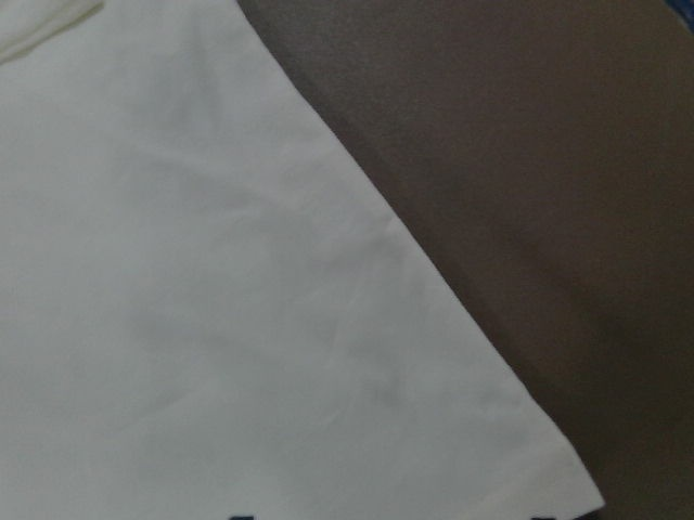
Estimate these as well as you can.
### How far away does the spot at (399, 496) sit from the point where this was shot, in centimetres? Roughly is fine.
18 centimetres

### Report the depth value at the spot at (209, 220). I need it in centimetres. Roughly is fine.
21 centimetres

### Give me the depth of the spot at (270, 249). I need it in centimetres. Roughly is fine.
20 centimetres

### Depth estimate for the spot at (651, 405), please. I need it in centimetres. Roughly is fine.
18 centimetres

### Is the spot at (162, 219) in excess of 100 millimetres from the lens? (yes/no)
yes

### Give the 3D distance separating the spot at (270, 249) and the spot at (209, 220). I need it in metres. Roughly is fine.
0.03 metres

